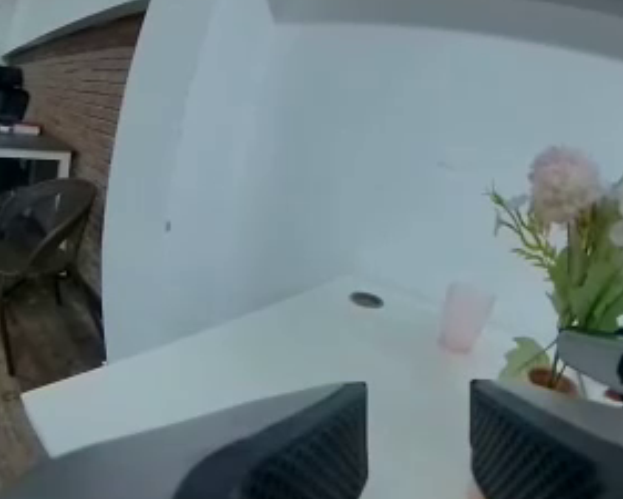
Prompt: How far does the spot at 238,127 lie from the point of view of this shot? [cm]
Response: ~87.9 centimetres

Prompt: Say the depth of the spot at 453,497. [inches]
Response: ~9.5 inches

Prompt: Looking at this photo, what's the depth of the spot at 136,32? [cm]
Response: ~135.0 centimetres

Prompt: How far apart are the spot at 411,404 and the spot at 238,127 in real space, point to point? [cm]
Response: ~78.3 centimetres

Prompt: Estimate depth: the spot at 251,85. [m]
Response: ~0.854 metres

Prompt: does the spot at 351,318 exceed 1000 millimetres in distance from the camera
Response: No

